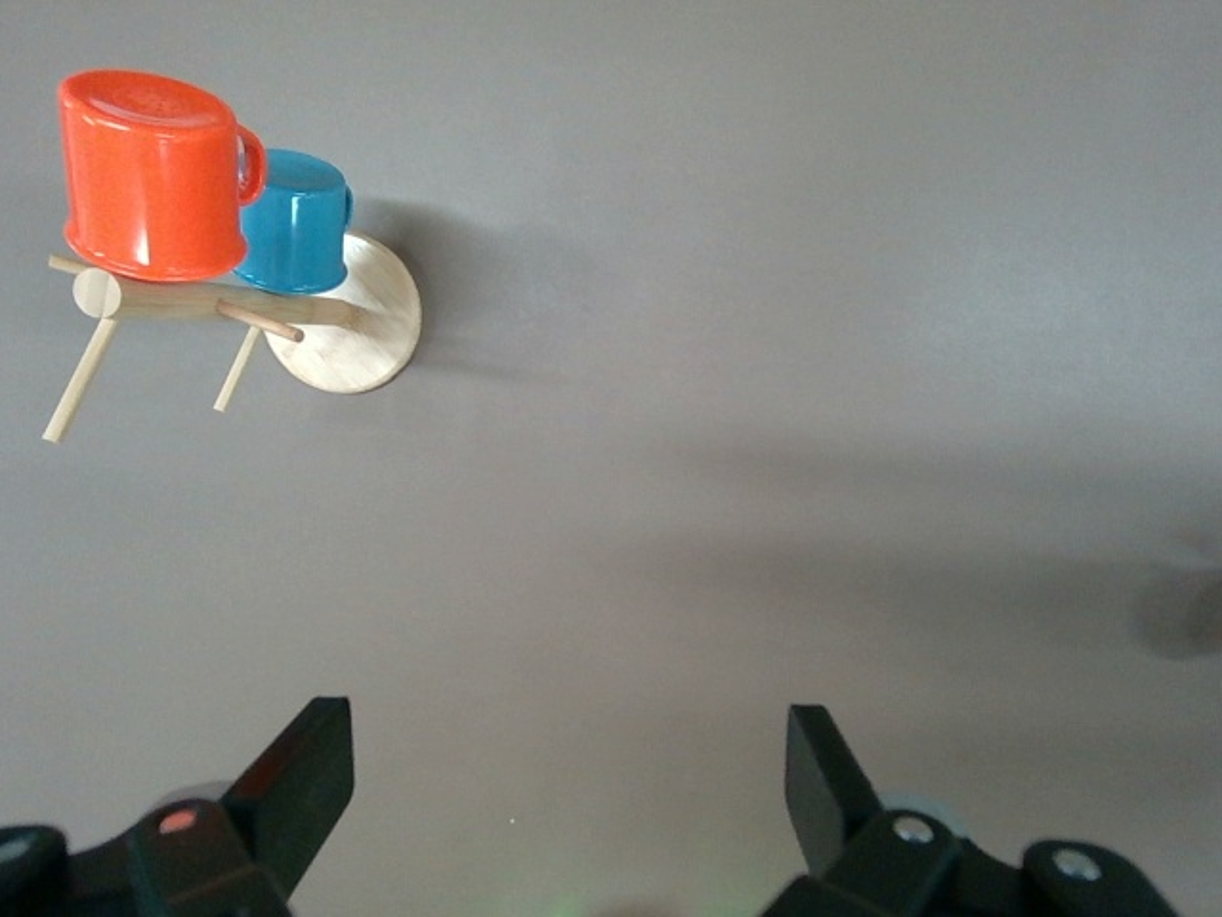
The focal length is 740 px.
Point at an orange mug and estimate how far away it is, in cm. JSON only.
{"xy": [159, 172], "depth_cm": 31.5}
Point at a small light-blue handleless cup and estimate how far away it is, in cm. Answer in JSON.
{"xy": [298, 218], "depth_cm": 45.3}
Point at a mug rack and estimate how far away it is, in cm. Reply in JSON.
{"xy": [346, 342], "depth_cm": 60.8}
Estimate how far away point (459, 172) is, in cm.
59.5
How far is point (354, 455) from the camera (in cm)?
63.6
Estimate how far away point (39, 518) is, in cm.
65.1
